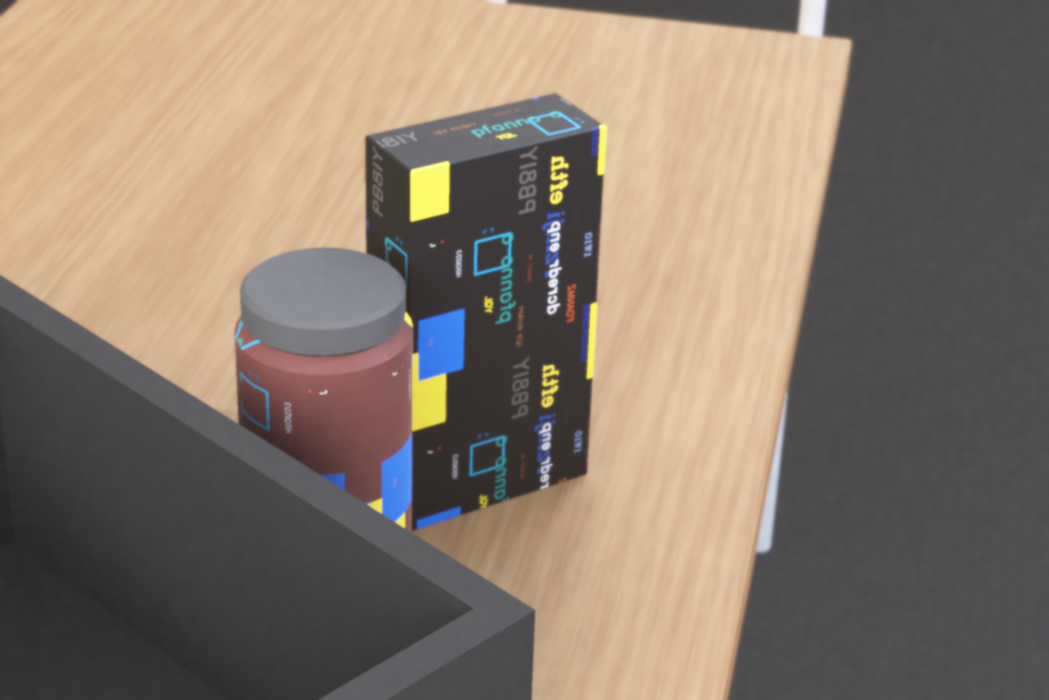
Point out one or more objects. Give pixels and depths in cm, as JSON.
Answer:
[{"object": "box", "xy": [493, 293], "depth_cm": 89.4}]

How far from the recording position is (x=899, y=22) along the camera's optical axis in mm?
3893

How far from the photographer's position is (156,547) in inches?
32.50

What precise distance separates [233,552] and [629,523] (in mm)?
217

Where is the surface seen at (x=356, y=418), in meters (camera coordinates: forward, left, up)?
(0.832, 0.064, -0.026)

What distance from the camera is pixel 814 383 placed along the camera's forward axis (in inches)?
110.91

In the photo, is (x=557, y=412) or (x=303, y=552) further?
(x=557, y=412)

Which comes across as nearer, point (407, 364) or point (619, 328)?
point (407, 364)

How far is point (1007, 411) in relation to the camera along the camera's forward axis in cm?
277.1

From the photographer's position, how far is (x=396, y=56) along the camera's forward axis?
1.37 m

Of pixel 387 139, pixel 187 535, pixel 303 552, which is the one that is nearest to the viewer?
pixel 303 552

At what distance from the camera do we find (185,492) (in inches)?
31.32

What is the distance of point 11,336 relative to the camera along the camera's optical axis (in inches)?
33.45

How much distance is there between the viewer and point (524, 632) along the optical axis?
692 mm

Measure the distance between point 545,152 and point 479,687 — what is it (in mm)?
266

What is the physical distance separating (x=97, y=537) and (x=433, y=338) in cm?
15.6

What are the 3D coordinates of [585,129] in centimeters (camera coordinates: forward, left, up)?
(88.1, -2.5, 8.9)

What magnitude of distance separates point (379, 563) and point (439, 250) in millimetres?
185
